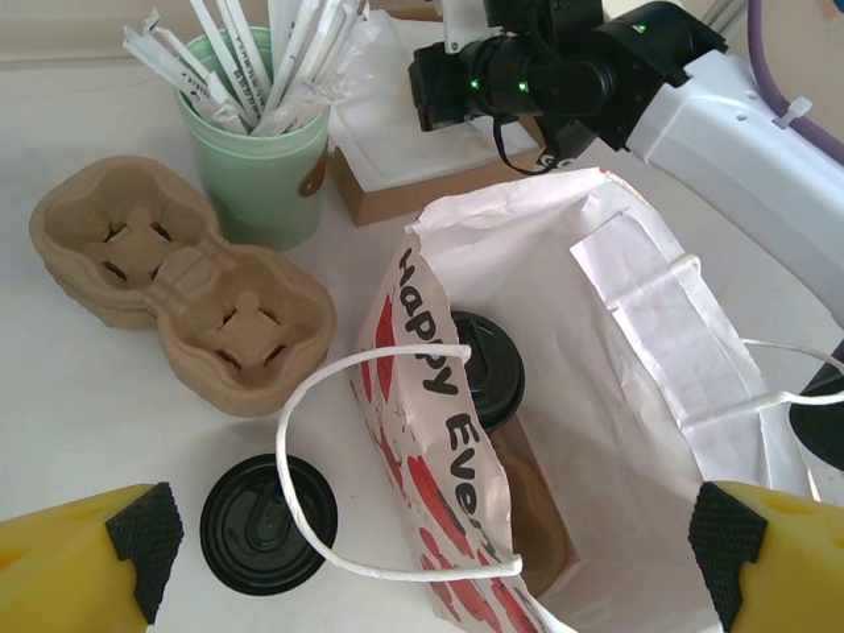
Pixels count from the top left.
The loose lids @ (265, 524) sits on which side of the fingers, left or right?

Left, judging by the image.

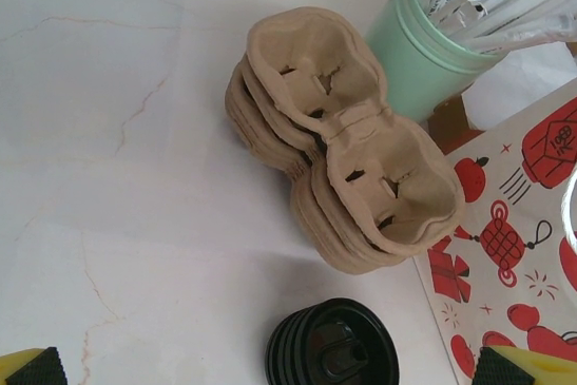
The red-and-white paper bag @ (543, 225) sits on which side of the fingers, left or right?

Right, judging by the image.

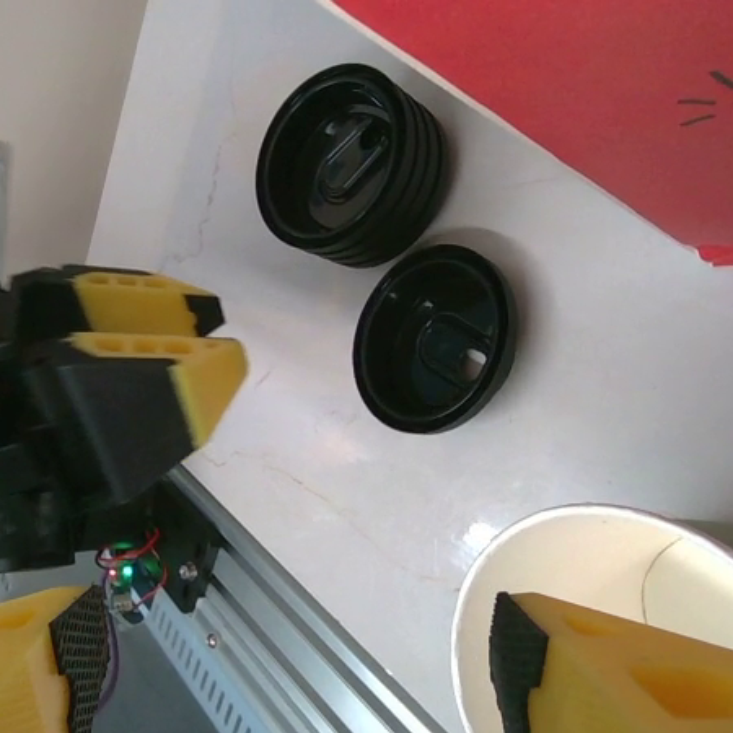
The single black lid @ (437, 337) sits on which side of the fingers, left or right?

Right, judging by the image.

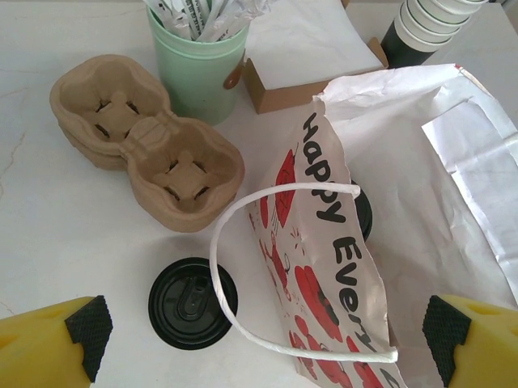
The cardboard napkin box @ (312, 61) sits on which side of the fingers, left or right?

Right, judging by the image.

